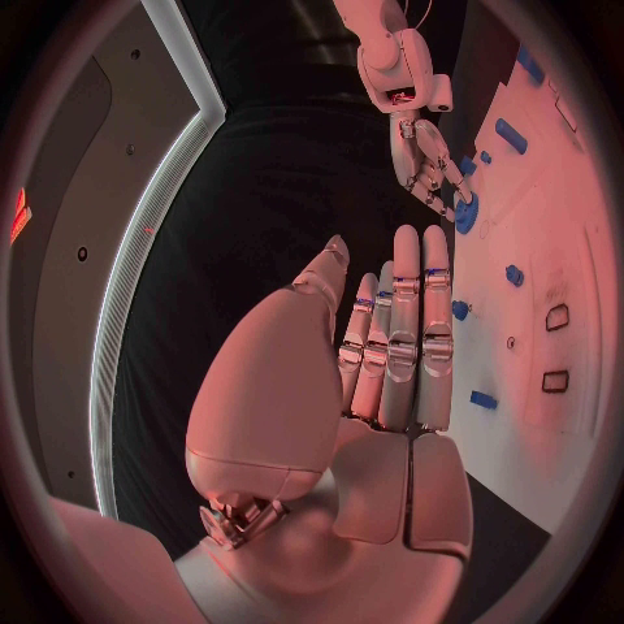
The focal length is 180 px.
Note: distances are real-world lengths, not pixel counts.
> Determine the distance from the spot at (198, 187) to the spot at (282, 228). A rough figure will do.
Roughly 73 centimeters in a straight line.
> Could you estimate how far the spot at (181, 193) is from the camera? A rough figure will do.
Roughly 91 centimeters from the viewpoint.
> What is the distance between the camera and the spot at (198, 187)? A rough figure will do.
87 centimeters.
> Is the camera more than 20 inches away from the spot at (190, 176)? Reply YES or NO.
YES
